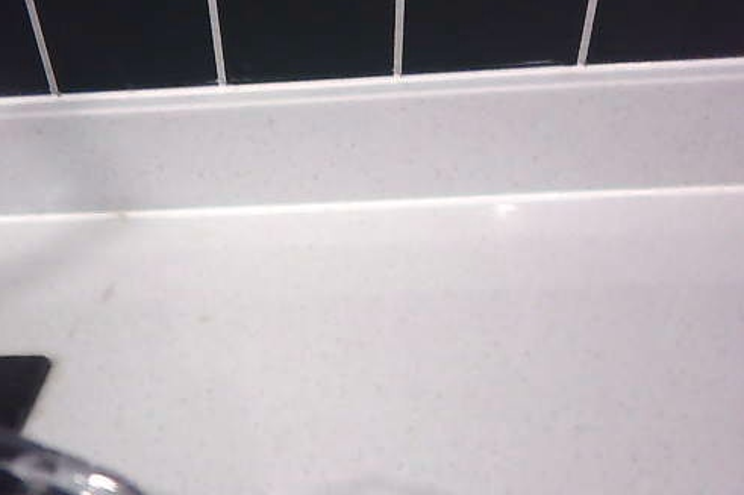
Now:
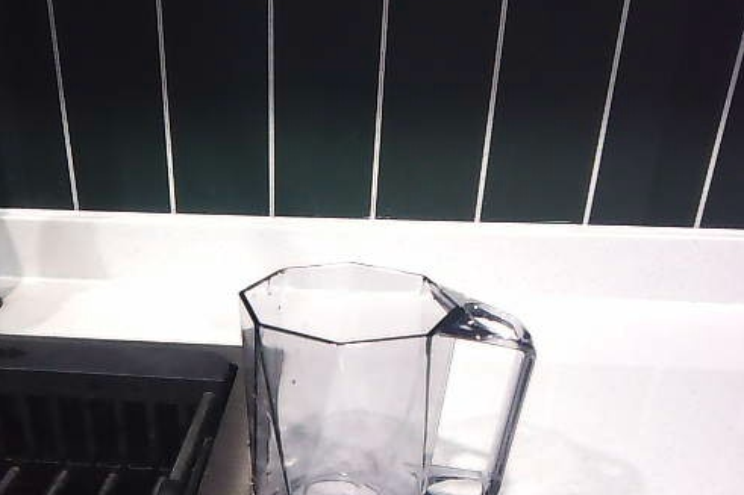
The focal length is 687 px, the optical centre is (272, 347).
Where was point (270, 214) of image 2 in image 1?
[52, 90]
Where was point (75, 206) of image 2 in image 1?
out of view
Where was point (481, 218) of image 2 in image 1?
[403, 68]
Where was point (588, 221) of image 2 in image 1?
[585, 60]
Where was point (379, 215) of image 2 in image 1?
[232, 81]
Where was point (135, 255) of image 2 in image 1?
out of view
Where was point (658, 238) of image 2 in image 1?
[706, 82]
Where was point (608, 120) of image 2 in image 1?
out of view
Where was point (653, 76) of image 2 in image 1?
out of view
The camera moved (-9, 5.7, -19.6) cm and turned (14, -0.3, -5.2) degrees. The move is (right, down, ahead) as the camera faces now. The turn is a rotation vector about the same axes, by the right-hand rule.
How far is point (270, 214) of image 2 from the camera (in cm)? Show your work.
Same point in image 1: (52, 90)
Lens distortion: small
Corrected for the turn = (52, 90) rotated by (-14, 0.3, 5.2) degrees = (84, 251)
Shift in x = 84 - 270 = -186 px
Pixels from centre = 84 - 272 = -188 px
Depth = (focal length · move right - pixels from centre · move ahead) / shift = (687 · (-9) - (-188) · (-19.6)) / (-186) = (-6183 - 3684.8) / (-186) = -9867.8 / (-186) = 53.1 cm
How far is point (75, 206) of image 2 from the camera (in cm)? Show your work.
Same point in image 1: out of view, so can't triangulate
Estimated depth ≈ 54.6 cm
